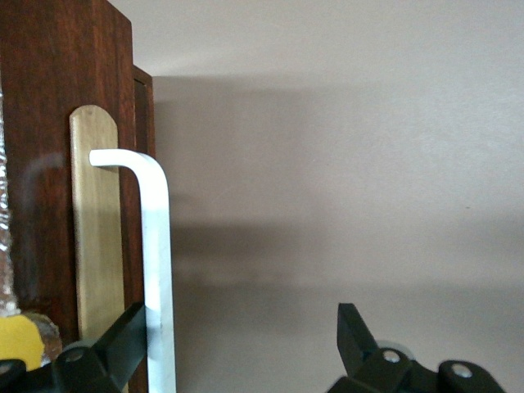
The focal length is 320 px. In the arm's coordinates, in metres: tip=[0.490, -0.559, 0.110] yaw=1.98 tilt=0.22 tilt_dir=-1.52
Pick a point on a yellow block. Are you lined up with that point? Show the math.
Yellow block: at (20, 341)
Going straight down, the gripper lands at: (282, 267)
Offset right in the image ≈ -0.063 m
Offset up in the image ≈ 0.014 m, after correcting for the viewing angle (in raw pixels, the point is below the landing spot)
Image right, in the arm's axes = (cos(yaw), sin(yaw)) = (cos(1.98), sin(1.98)) = (-0.398, 0.917)
Image up, in the arm's axes = (-sin(yaw), cos(yaw)) = (-0.917, -0.398)
Move = offset right * image right + offset up * image up = -0.063 * (-0.398, 0.917) + 0.014 * (-0.917, -0.398) = (0.012, -0.063) m
Goal = tip + move = (0.490, -0.559) + (0.012, -0.063) = (0.502, -0.622) m
Length of the move = sqrt(0.012^2 + (-0.063)^2) = 0.064 m
Lined up (within 0.02 m)? 0.064 >= 0.02, so no
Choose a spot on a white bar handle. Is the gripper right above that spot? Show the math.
White bar handle: at (148, 171)
Going straight down, the gripper lands at: (282, 267)
Offset right in the image ≈ -0.030 m
Offset up in the image ≈ 0.075 m
Image right, in the arm's axes = (cos(yaw), sin(yaw)) = (cos(1.98), sin(1.98)) = (-0.398, 0.917)
Image up, in the arm's axes = (-sin(yaw), cos(yaw)) = (-0.917, -0.398)
Move = offset right * image right + offset up * image up = -0.030 * (-0.398, 0.917) + 0.075 * (-0.917, -0.398) = (-0.057, -0.057) m
Goal = tip + move = (0.490, -0.559) + (-0.057, -0.057) = (0.433, -0.616) m
Length of the move = sqrt((-0.057)^2 + (-0.057)^2) = 0.081 m
Lined up (within 0.02 m)? 0.081 >= 0.02, so no
